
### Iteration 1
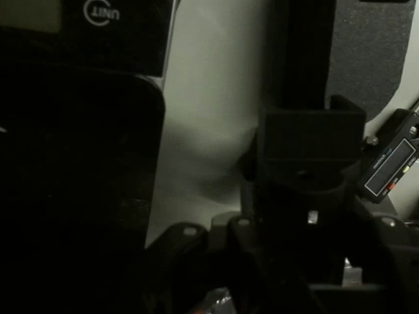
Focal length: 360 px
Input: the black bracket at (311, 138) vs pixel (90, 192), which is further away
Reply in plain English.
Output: Pixel (90, 192), I'd say.
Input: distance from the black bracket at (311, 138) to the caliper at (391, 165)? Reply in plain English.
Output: Approximately 4.9 inches.

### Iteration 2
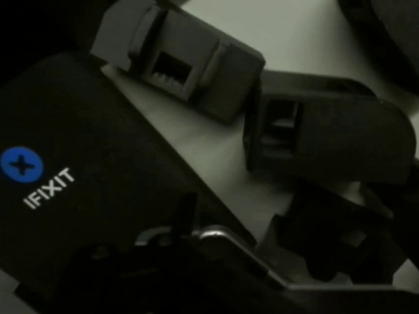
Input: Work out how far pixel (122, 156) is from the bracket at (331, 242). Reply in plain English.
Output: Straight line: 5.1 inches.
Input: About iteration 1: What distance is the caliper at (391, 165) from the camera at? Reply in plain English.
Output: Estimated at 9.1 inches.
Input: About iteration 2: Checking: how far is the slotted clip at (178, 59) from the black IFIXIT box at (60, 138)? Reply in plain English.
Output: ~2.9 inches
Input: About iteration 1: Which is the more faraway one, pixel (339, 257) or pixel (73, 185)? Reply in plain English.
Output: Pixel (73, 185), by depth.
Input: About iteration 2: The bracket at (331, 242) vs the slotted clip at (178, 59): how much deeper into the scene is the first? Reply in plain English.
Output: Roughly 1.3 inches farther from the camera.
